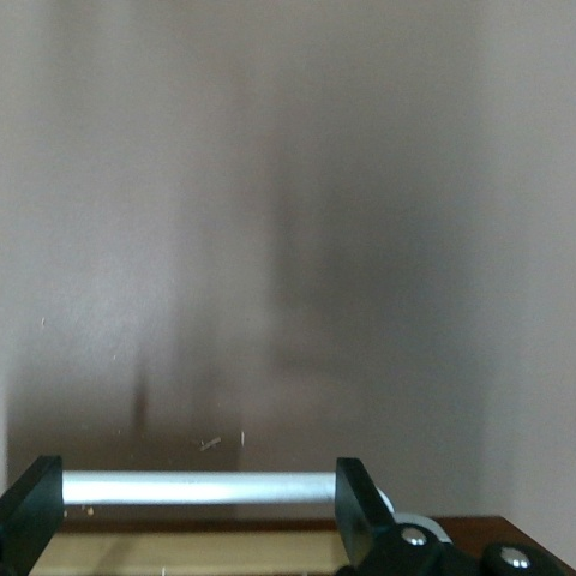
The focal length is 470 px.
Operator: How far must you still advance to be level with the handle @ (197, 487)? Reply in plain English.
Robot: That'd be 2.7 inches.
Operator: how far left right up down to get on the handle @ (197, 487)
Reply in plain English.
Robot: Jog 0.2 inches left and 1.7 inches down.
